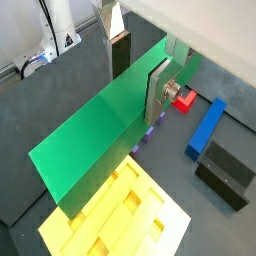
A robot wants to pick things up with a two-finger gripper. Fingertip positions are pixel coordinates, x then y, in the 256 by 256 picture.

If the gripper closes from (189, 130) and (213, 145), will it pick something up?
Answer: No

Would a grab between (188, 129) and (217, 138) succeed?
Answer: Yes

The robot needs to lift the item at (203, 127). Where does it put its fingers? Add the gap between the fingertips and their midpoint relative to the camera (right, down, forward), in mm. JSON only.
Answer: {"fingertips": [[197, 123], [214, 136]], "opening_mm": 58, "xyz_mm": [261, 1, 504]}

